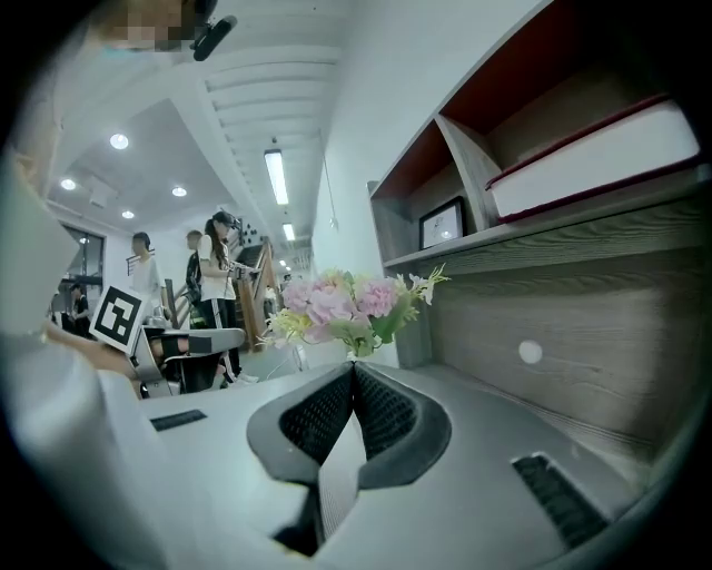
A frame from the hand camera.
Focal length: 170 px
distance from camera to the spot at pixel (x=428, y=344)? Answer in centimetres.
Approximately 49.9 cm.

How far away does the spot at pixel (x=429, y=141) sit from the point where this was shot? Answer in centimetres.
The camera is 24.5 cm from the spot at pixel (x=429, y=141).

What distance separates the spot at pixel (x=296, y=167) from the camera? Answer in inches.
The spot at pixel (x=296, y=167) sits about 79.2 in away.

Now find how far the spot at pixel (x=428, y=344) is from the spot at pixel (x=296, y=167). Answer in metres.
Roughly 2.601 m.

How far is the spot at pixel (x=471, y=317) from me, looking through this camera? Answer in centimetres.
Roughly 35.2 cm from the viewpoint.

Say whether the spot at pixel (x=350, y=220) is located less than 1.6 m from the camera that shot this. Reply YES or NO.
YES

